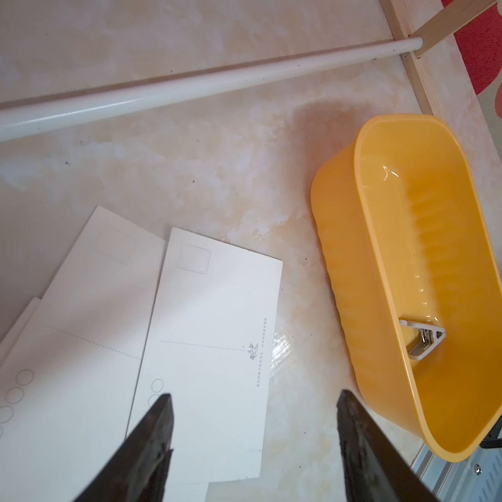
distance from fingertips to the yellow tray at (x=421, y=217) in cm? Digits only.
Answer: 29.1
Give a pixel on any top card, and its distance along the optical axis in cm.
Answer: (x=208, y=312), 19.4 centimetres
